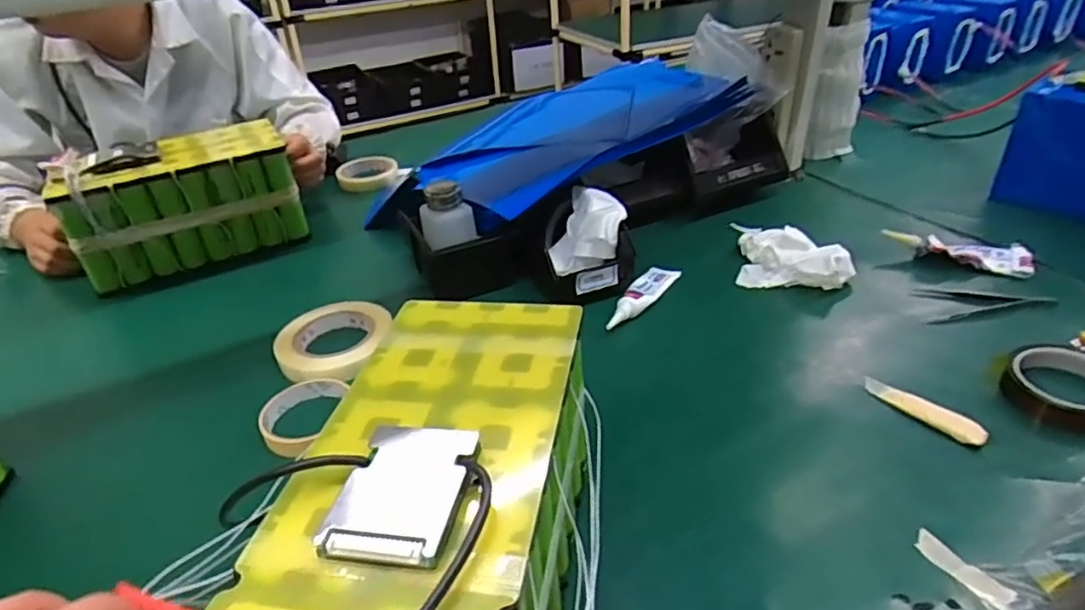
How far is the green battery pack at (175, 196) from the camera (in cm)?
86.4
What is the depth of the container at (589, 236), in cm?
75.8
